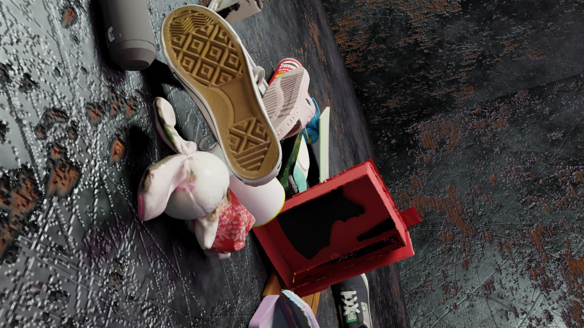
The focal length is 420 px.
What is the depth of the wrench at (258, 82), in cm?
74.4
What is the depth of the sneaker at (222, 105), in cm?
50.8
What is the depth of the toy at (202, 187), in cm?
44.9
